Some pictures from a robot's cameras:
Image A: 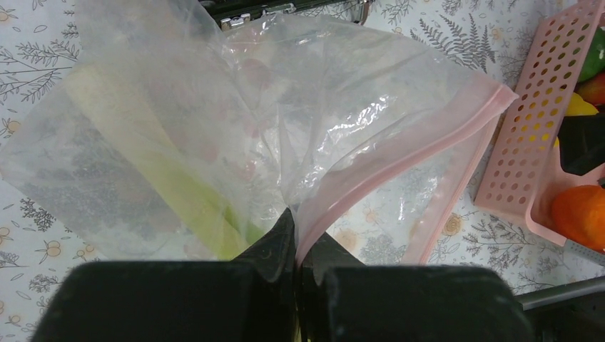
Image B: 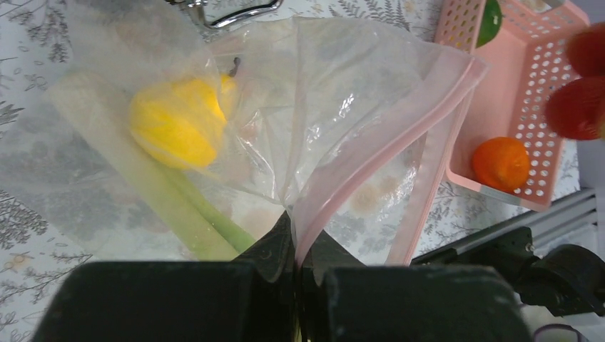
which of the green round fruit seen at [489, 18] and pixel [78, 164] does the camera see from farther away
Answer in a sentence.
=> Ranking the green round fruit seen at [489, 18] and pixel [78, 164] by depth, the farther comes out as the green round fruit seen at [489, 18].
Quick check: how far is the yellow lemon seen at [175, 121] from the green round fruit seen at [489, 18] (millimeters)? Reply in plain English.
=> Straight-line distance, the yellow lemon seen at [175, 121] to the green round fruit seen at [489, 18]: 417 mm.
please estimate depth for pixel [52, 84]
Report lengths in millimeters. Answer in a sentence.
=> From where the picture was taken, pixel [52, 84] is about 281 mm away.
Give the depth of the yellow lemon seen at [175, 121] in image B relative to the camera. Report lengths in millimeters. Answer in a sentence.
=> Seen from the camera, the yellow lemon seen at [175, 121] in image B lies at a depth of 291 mm.
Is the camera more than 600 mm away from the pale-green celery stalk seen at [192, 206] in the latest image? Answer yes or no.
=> no
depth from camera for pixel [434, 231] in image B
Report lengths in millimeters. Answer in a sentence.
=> The camera is separated from pixel [434, 231] in image B by 464 mm.
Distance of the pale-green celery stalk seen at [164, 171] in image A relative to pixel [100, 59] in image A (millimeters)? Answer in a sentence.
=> The 3D distance between pixel [100, 59] in image A and the pale-green celery stalk seen at [164, 171] in image A comes to 121 mm.
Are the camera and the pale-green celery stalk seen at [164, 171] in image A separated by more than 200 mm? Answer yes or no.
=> yes
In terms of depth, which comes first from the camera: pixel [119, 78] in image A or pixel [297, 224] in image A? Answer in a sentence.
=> Of pixel [119, 78] in image A and pixel [297, 224] in image A, the shallower in depth is pixel [297, 224] in image A.
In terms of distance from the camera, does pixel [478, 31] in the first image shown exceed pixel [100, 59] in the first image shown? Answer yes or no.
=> yes
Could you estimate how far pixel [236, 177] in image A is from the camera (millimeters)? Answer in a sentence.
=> From where the picture was taken, pixel [236, 177] in image A is about 327 mm away.
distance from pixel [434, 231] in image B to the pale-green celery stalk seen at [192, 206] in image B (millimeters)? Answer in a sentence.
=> The straight-line distance between pixel [434, 231] in image B and the pale-green celery stalk seen at [192, 206] in image B is 349 mm.
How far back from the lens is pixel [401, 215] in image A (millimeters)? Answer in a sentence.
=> Pixel [401, 215] in image A appears at a camera distance of 375 mm.
